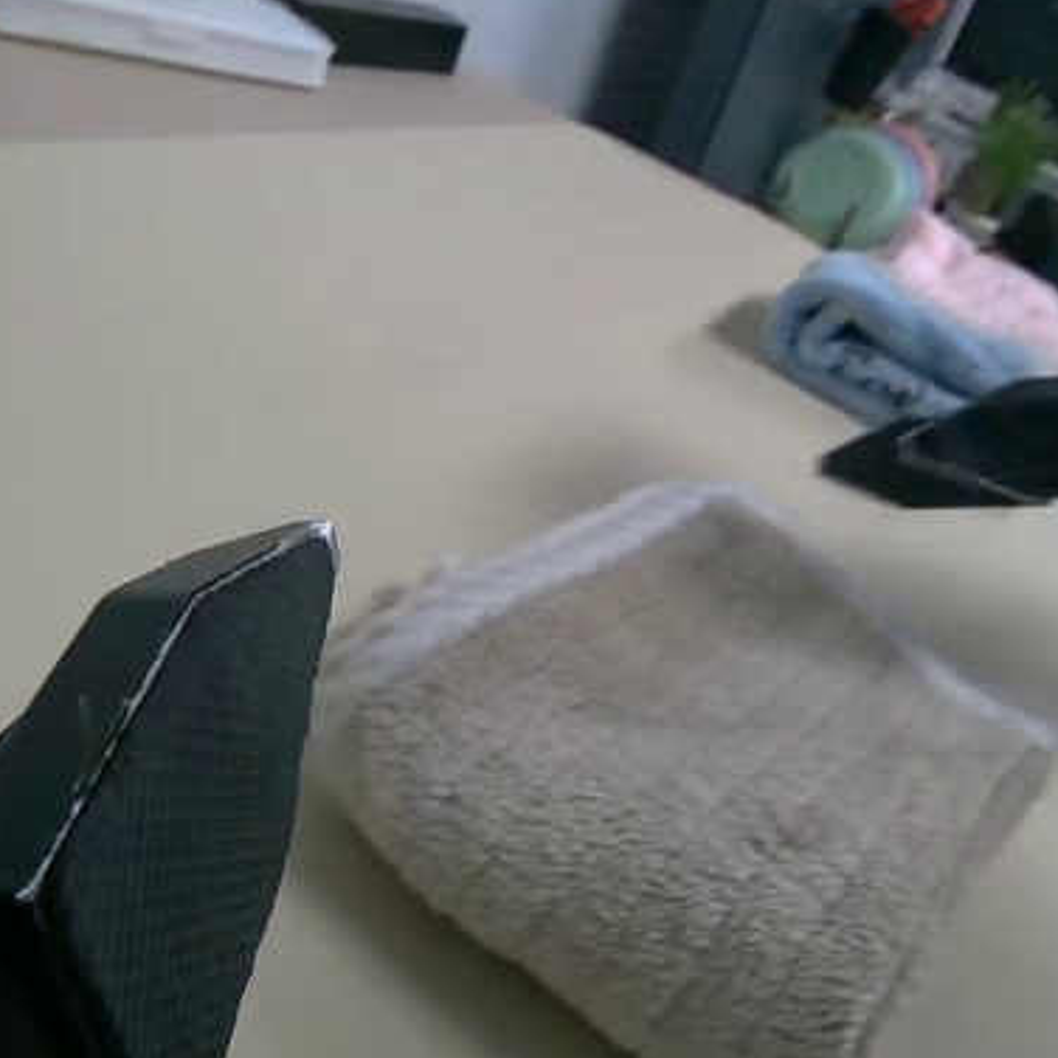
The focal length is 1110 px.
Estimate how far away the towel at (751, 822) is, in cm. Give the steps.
True span: about 11.5 cm
Edges: (430, 581), (925, 953)
Span in the image = sqrt((925 - 430)^2 + (953 - 581)^2) = 619 px
Depth = focal length * true span / span in the image = 1110 * 11.5 / 619 = 20.6 cm
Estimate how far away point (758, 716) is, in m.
0.229
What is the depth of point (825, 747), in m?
0.226
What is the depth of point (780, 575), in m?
0.278
